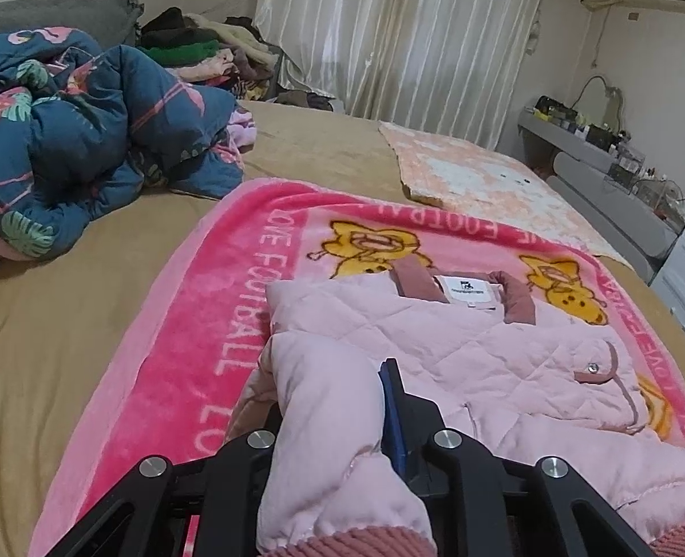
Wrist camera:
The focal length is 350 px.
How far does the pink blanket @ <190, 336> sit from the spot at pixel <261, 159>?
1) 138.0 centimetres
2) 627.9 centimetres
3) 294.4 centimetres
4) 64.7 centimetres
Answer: 4) 64.7 centimetres
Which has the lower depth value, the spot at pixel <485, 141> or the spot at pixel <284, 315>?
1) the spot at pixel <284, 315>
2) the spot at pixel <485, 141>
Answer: 1) the spot at pixel <284, 315>
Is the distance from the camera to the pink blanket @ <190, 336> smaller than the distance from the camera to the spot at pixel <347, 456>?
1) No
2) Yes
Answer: 1) No
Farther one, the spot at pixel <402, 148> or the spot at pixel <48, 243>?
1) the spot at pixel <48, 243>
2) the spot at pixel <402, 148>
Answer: 2) the spot at pixel <402, 148>
